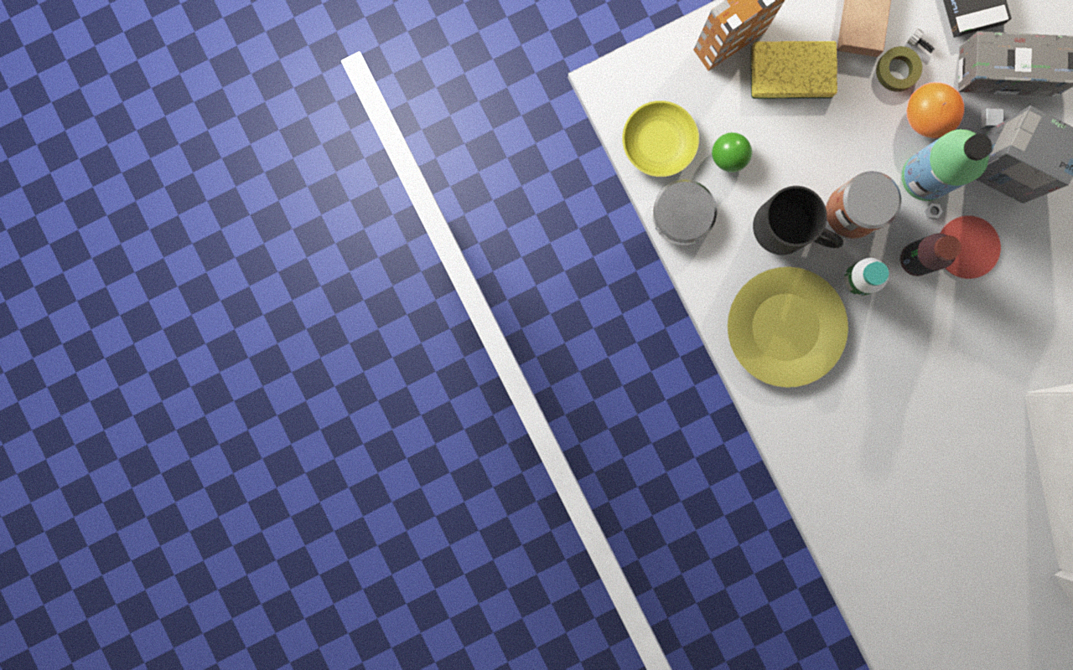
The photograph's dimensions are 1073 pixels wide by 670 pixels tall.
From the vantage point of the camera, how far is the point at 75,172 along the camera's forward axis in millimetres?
2412

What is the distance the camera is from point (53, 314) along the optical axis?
239.9 cm

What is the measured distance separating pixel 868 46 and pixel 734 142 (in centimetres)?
22.7

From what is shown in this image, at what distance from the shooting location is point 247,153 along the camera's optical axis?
241.3 cm

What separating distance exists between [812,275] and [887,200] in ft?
0.49

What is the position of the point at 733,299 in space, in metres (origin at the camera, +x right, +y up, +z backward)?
(0.263, 0.047, -1.736)

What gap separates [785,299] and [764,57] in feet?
1.07

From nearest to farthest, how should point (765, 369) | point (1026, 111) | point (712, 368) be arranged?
point (1026, 111) < point (765, 369) < point (712, 368)

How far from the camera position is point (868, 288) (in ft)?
5.50

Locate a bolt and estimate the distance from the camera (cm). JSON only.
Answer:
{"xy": [920, 41], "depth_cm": 175.2}

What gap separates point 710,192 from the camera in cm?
172.7

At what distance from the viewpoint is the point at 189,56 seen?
2.42 metres

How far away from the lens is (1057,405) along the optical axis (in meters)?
1.64

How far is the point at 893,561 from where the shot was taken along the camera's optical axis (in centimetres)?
173.4

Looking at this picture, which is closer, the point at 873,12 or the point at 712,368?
the point at 873,12

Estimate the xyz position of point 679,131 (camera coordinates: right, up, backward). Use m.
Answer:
(0.193, 0.274, -1.757)

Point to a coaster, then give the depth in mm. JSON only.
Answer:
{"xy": [974, 246], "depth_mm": 1750}

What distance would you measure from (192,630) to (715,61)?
4.611 feet

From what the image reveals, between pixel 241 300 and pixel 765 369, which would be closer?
pixel 765 369
